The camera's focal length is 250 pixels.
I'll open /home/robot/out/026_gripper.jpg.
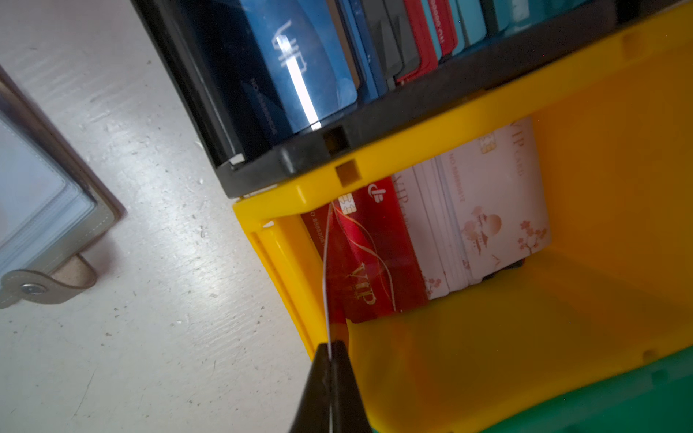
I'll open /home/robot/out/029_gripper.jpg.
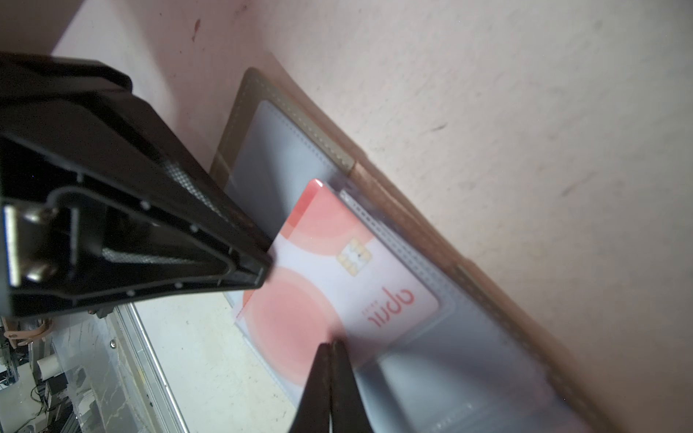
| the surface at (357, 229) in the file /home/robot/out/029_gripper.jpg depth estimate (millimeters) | 78 |
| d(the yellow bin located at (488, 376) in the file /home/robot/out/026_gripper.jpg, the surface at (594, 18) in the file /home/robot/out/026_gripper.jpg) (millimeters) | 127 |
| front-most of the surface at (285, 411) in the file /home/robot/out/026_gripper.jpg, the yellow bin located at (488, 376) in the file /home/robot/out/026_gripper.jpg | yellow bin located at (488, 376) in the file /home/robot/out/026_gripper.jpg |
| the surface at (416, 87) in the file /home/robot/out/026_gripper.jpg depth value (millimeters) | 71 |
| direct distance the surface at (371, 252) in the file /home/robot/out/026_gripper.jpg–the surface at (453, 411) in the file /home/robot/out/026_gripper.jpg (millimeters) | 78 |
